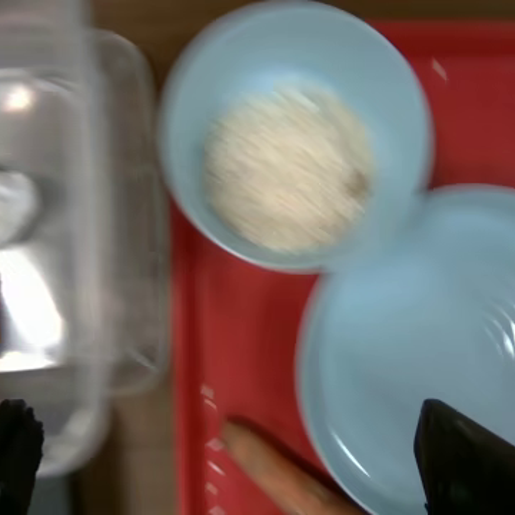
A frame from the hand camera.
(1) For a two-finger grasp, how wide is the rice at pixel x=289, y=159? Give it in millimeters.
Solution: Approx. 86 mm.
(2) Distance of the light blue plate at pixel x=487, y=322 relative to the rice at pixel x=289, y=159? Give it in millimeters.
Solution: Approx. 143 mm.
